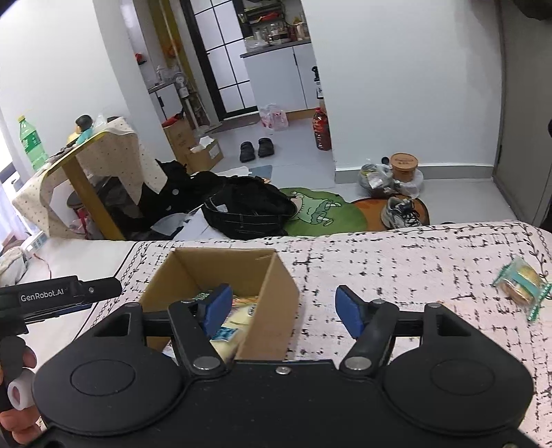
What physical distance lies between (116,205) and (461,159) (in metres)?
2.023

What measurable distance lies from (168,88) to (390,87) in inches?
92.69

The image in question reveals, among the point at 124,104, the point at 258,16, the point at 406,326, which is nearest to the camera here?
the point at 406,326

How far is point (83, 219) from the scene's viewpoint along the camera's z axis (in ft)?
3.759

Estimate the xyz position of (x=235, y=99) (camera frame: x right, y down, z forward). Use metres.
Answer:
(-0.577, -1.540, 2.828)

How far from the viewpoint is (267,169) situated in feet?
5.405

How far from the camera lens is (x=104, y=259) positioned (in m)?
0.515

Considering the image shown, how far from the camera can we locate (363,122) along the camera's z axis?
112.8 cm

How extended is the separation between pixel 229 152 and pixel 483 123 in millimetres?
1868

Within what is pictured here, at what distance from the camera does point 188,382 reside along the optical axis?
49 mm

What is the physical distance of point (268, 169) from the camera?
164.4 centimetres

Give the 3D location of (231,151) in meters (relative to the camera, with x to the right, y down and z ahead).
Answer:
(-0.435, -0.640, 2.094)

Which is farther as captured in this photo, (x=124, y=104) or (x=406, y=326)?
(x=124, y=104)

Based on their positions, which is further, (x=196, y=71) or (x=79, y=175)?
(x=196, y=71)

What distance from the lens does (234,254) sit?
28.7 cm

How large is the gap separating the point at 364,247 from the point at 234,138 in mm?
2258

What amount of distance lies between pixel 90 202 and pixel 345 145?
3.973 ft

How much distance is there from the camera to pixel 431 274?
277 mm

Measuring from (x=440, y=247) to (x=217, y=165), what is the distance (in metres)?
1.852

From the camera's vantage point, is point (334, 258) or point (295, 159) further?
point (295, 159)

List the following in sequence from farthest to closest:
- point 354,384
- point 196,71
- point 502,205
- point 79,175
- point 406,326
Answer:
point 196,71 > point 502,205 > point 79,175 > point 406,326 > point 354,384

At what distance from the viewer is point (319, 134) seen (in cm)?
158.6

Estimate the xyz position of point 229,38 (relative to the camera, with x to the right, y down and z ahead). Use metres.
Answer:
(-0.608, -2.131, 2.300)
